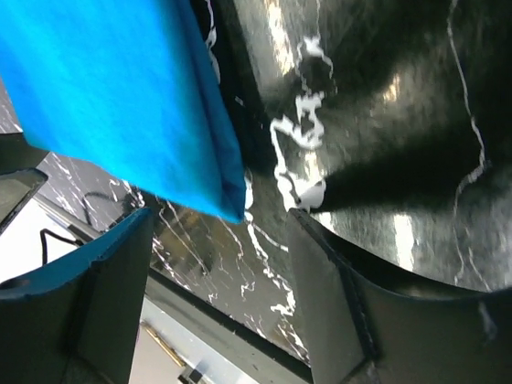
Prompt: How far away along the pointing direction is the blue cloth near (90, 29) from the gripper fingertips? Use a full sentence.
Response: The fingertips would draw even with the blue cloth near (90, 29) after a forward move of 1.5 inches.

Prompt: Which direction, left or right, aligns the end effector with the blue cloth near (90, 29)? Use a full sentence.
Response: The blue cloth near (90, 29) is positioned to the gripper's left.

